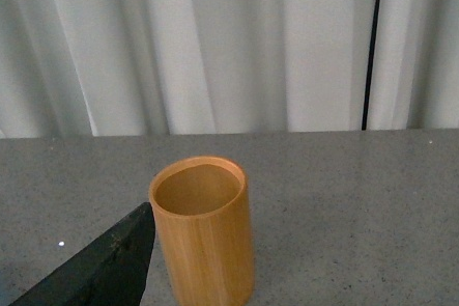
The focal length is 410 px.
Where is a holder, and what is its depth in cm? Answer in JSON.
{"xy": [202, 237], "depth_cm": 31.7}
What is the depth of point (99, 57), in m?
0.586
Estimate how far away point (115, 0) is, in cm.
56.4
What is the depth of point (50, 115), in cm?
69.1
